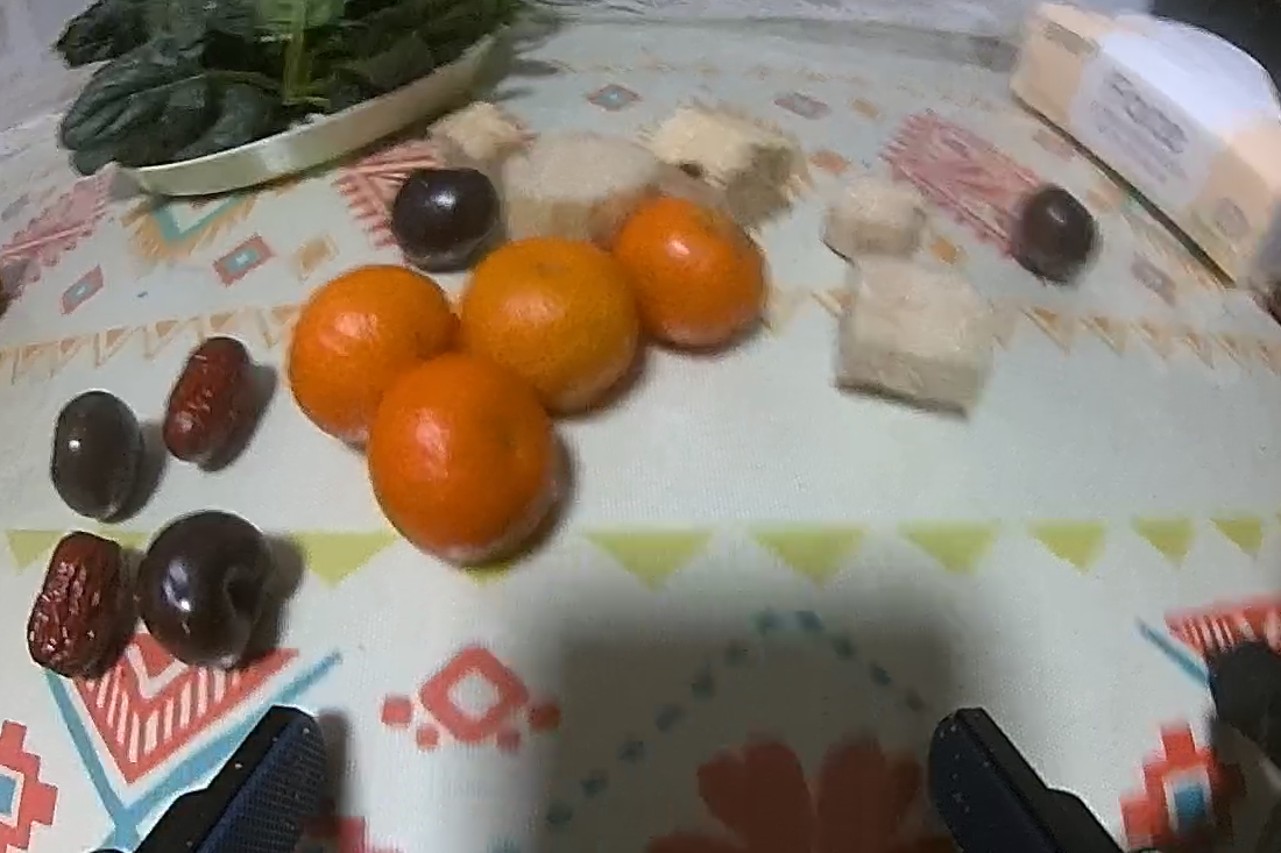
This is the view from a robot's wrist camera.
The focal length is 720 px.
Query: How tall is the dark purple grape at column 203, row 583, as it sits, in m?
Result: about 0.024 meters
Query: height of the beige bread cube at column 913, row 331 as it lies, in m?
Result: about 0.028 meters
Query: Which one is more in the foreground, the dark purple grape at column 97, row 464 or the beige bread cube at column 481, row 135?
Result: the dark purple grape
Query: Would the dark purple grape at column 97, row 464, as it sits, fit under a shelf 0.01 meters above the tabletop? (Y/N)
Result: N
